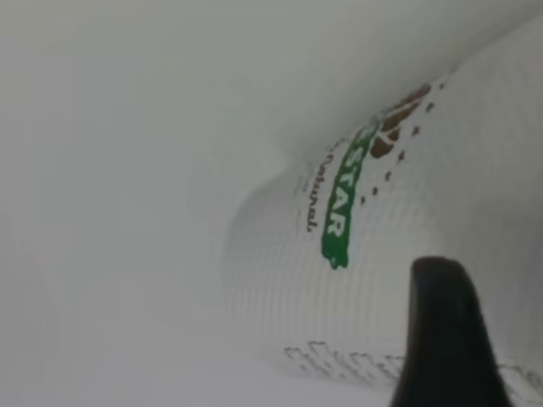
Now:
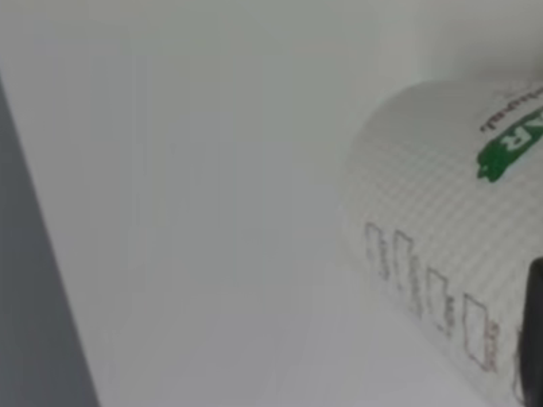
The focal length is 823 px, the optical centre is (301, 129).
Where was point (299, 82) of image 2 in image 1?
[97, 172]
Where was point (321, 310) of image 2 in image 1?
[159, 367]
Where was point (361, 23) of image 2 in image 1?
[138, 112]
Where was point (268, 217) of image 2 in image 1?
[95, 298]
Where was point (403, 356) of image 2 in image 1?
[235, 383]
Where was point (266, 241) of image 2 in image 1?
[97, 321]
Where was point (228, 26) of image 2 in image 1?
[22, 136]
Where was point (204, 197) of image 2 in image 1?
[31, 297]
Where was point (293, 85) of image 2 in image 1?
[91, 176]
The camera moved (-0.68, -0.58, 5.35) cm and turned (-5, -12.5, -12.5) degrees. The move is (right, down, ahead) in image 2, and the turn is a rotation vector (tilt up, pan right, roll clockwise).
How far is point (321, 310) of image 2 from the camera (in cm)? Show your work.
Same point in image 1: (159, 367)
Lens distortion: small
Corrected for the turn = (159, 367) rotated by (5, 12.5, 12.5) degrees = (301, 272)
Parallax in y = 272 - 310 = -38 px
Pixels from centre = 272 - 129 = 143 px
Depth = (focal length × move down - pixels from centre × move ahead) / parallax = (823 × (-0.58) - 143 × 5.35) / (-38) = (-477.34 - 765.05) / (-38) = -1242.39 / (-38) = 32.7 cm
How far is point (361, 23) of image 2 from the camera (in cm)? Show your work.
Same point in image 1: (138, 112)
Lens distortion: small
Corrected for the turn = (138, 112) rotated by (5, 12.5, 12.5) degrees = (333, 26)
Parallax in x = 333 - 361 = -28 px
Pixels from centre = 333 - 301 = 32 px
Depth = (focal length × move right - pixels from centre × move ahead) / parallax = (823 × (-0.68) - 32 × 5.35) / (-28) = (-559.64 - 171.2) / (-28) = -730.84 / (-28) = 26.1 cm
